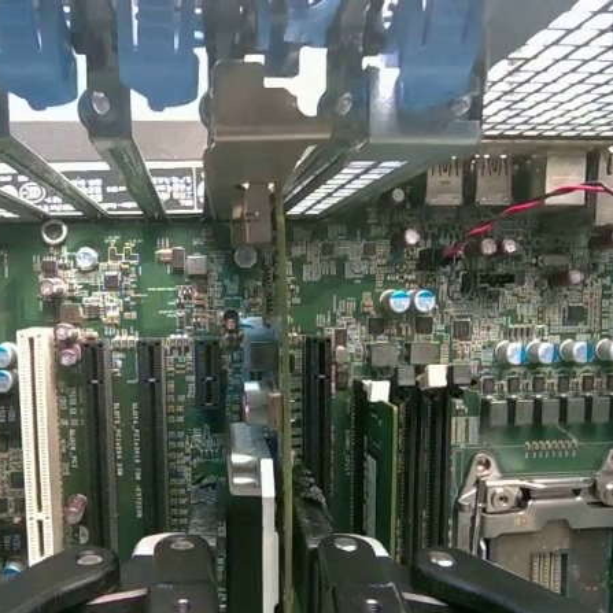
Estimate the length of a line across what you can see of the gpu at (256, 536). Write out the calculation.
Actual size ≈ 1.2 cm
Endpoints: (226, 536), (277, 536)
Apparent size = 277 - 226 = 51 px
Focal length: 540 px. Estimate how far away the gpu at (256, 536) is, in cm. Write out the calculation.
Distance = focal length × actual size / apparent size = 540 × 1.2 / 51 = 12.7 cm
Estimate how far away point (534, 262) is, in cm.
20.5
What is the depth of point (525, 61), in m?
0.109
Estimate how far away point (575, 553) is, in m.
0.214
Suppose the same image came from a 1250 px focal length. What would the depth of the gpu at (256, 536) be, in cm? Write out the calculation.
Distance = focal length × actual size / apparent size = 1250 × 1.2 / 51 = 29.4 cm
